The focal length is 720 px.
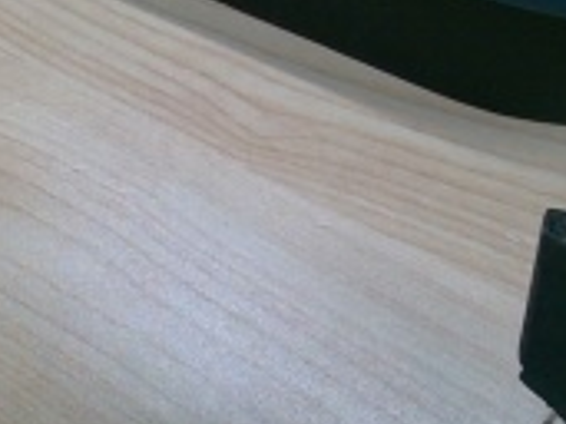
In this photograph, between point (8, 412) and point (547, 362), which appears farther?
point (8, 412)

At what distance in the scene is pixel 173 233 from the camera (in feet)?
0.50

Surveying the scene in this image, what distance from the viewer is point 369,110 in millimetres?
181

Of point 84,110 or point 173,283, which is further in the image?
point 84,110

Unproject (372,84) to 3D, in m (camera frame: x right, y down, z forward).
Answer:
(0.022, -0.032, 0.188)

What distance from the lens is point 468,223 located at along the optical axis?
0.538 ft

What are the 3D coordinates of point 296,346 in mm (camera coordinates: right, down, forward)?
(2, 26, 141)

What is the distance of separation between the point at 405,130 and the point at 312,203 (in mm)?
33

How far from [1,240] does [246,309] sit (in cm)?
5.4

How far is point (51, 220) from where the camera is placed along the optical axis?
0.499ft

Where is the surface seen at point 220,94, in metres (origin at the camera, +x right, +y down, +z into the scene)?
(-0.016, -0.029, 0.180)

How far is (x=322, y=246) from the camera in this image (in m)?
0.16

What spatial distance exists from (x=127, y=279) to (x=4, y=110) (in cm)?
5.8

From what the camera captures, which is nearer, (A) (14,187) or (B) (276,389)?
(B) (276,389)

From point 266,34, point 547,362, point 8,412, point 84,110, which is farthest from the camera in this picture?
point 266,34

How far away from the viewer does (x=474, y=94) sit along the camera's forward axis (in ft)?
0.60

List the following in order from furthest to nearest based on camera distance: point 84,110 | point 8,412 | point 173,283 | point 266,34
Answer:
point 266,34 > point 84,110 > point 173,283 > point 8,412

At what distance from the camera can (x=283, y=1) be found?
190mm

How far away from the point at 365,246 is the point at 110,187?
58 millimetres

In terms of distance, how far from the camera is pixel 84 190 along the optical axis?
0.16m

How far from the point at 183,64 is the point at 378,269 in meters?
0.07

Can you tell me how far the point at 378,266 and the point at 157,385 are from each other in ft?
0.17

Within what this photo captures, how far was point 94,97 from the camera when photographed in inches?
6.88
